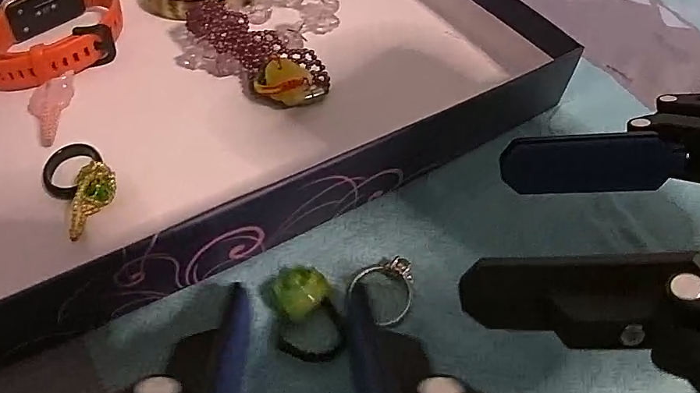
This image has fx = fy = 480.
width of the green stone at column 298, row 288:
1.5 centimetres
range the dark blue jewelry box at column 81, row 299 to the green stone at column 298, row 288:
5.6 centimetres
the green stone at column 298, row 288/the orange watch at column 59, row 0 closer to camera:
the green stone
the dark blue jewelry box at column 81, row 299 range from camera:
10.7 centimetres
